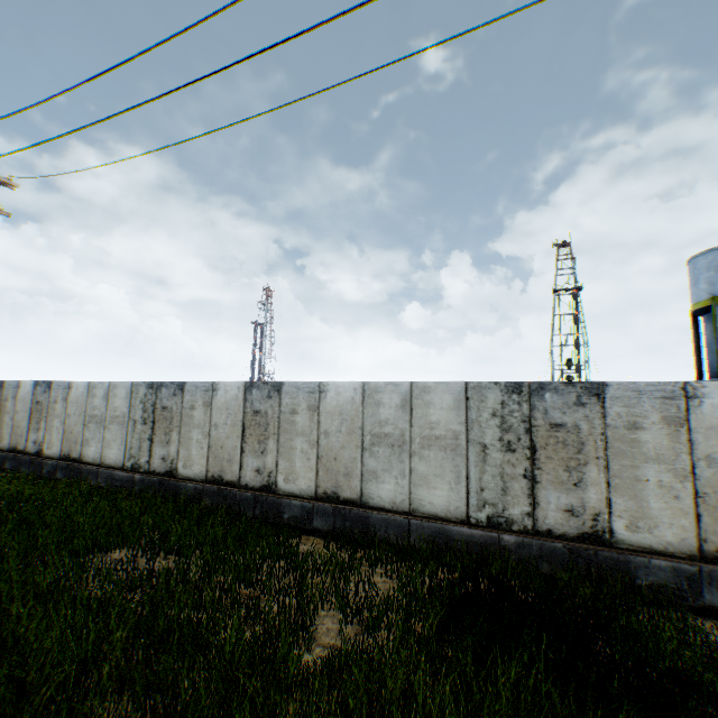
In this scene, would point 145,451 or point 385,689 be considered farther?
point 145,451

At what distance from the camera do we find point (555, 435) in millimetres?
6957

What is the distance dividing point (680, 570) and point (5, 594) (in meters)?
10.6

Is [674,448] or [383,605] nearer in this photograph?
[383,605]

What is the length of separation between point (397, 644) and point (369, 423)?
15.3 ft

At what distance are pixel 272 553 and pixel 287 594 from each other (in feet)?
3.64

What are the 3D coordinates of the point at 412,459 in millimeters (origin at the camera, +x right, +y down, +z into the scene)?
(1193, 2248, 8039)

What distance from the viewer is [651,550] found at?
20.2 ft

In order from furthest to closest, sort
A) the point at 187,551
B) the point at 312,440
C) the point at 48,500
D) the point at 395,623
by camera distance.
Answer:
the point at 48,500 > the point at 312,440 > the point at 187,551 > the point at 395,623

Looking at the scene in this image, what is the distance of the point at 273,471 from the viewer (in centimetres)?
950

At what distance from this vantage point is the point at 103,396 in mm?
12812

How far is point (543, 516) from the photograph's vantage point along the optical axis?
6.88 m

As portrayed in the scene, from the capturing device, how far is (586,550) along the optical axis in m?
6.51

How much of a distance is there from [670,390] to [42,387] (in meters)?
20.0

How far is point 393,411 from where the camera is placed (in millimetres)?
8359

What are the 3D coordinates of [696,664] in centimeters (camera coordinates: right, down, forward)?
(413, 375, 440)

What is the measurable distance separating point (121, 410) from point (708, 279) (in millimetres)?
30041

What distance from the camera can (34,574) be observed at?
5.61 metres

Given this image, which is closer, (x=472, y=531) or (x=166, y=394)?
(x=472, y=531)

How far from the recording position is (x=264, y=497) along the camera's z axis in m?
9.47

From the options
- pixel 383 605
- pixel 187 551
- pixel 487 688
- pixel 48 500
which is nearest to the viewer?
pixel 487 688

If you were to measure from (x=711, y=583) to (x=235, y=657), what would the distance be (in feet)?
24.0

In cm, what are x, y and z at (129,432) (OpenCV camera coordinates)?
(-767, 246, 1201)
